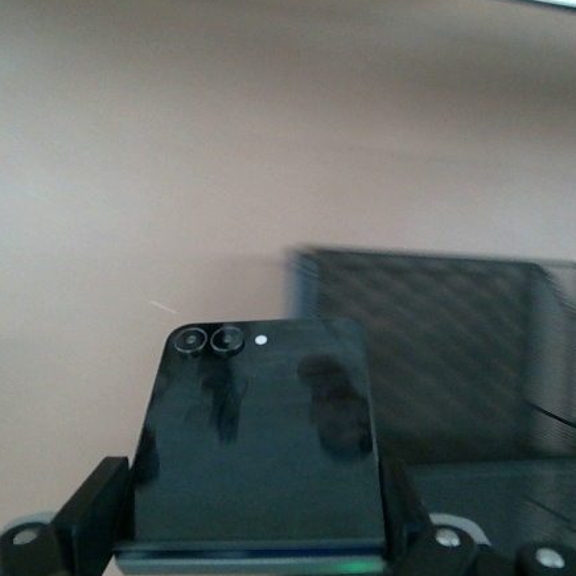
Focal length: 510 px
<question>Width of the small squarish black flip phone at (x=252, y=469) please.
(A) 4.5 cm
(B) 6.8 cm</question>
<answer>B</answer>
